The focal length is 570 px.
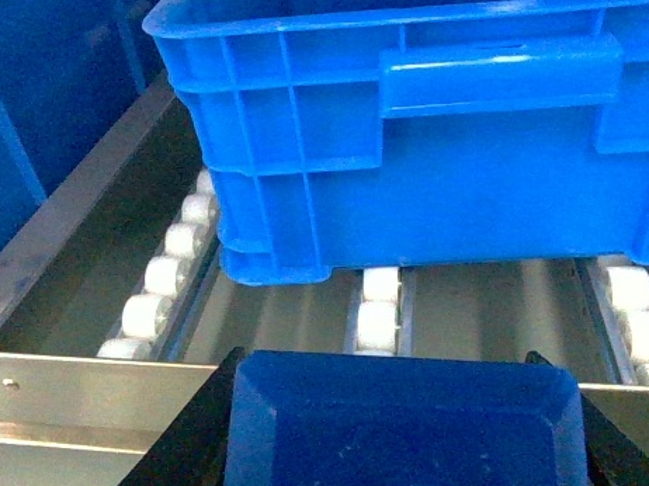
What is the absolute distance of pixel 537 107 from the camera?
242mm

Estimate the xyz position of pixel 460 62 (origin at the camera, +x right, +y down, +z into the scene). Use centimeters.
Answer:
(5.7, -7.6, 23.4)

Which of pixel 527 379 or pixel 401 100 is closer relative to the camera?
pixel 527 379

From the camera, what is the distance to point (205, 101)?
0.882 feet

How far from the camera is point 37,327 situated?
344 millimetres

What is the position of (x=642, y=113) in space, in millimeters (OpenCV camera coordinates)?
(149, -61, 258)

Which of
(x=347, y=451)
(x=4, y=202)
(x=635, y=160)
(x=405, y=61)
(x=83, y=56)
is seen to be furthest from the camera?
(x=83, y=56)

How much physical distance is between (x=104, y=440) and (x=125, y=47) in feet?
1.196

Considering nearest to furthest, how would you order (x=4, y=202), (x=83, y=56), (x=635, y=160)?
1. (x=635, y=160)
2. (x=4, y=202)
3. (x=83, y=56)

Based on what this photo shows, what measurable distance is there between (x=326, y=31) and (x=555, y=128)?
11.8 cm

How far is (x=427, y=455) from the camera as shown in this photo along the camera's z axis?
0.063 metres

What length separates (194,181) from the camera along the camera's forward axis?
50.7 cm

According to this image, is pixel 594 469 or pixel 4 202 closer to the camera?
pixel 594 469

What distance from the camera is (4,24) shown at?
0.373 m

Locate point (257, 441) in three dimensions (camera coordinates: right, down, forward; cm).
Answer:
(-0.7, 2.2, 6.3)

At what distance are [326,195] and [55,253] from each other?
188mm

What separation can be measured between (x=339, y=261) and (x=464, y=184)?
0.090 metres

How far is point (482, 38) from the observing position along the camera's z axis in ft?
0.780

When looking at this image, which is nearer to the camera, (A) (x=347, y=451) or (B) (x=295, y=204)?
(A) (x=347, y=451)

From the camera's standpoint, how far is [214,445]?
0.238ft

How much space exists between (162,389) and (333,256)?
119 millimetres

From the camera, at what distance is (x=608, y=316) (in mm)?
320

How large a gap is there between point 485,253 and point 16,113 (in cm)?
32.6
